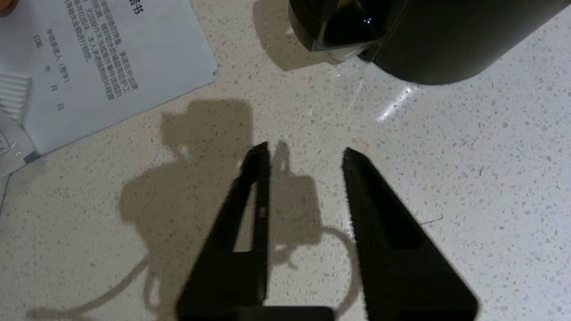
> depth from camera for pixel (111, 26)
10.7 inches
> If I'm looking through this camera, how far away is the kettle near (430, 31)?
7.8 inches
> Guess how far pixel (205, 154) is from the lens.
10.4 inches
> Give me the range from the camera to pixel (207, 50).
10.6 inches
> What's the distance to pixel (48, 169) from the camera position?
10.4 inches
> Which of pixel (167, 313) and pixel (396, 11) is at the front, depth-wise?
pixel (396, 11)
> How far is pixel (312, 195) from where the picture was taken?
10.2 inches
